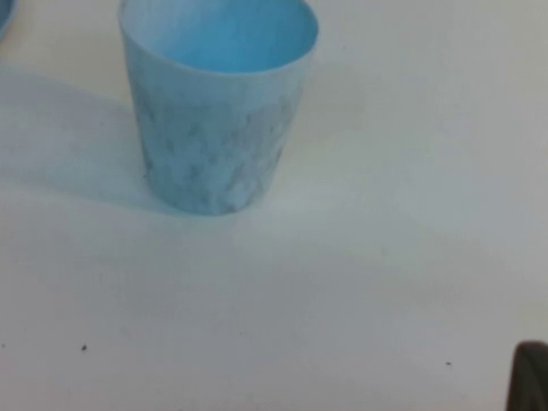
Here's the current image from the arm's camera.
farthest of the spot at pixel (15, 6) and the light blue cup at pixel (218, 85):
The spot at pixel (15, 6)
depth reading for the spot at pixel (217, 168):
27 cm
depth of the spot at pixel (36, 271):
27 cm
